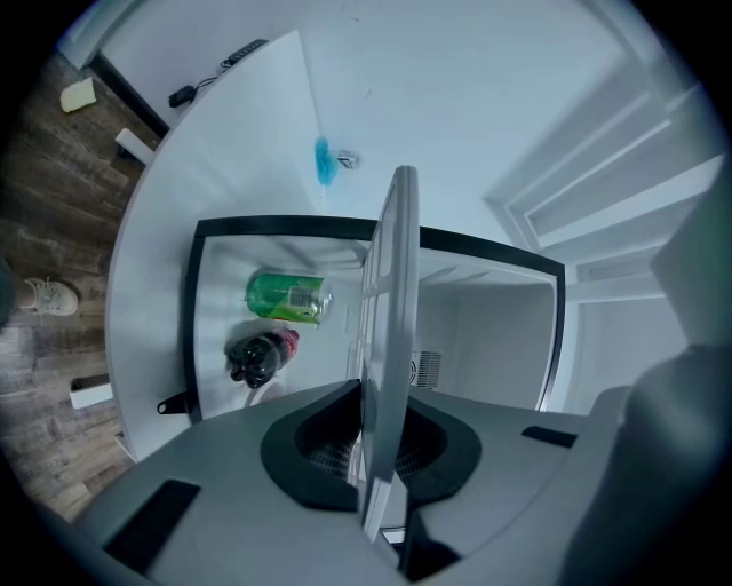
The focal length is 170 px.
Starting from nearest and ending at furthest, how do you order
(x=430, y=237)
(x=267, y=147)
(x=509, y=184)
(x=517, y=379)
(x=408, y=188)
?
(x=408, y=188)
(x=430, y=237)
(x=517, y=379)
(x=267, y=147)
(x=509, y=184)

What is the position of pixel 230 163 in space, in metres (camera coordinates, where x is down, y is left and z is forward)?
(-0.196, 0.200, 0.180)

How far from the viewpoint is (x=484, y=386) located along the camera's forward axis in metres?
0.25

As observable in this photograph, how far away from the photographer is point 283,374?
325mm

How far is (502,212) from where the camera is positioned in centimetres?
76.6

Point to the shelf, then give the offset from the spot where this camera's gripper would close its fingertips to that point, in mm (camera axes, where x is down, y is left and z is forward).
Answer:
(394,321), offset (-44, -2, -49)

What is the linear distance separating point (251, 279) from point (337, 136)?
0.66 meters

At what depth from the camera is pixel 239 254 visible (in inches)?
6.91

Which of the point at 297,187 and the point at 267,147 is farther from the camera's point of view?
the point at 297,187

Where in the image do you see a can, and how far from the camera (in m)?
[286,295], 0.207 m

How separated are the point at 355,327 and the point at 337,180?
67.5 cm

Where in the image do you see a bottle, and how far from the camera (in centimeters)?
[257,353], 17.7 centimeters

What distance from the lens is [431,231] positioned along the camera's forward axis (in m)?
0.15

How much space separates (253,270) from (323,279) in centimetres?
10.4

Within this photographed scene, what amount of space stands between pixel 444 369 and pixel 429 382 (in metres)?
0.04

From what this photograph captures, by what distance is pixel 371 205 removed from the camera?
686mm

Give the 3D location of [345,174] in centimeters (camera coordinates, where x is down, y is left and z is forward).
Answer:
(-54.1, 8.6, 68.1)

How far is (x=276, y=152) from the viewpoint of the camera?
11.20 inches

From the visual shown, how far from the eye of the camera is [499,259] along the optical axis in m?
0.15

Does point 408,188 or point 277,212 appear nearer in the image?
point 408,188
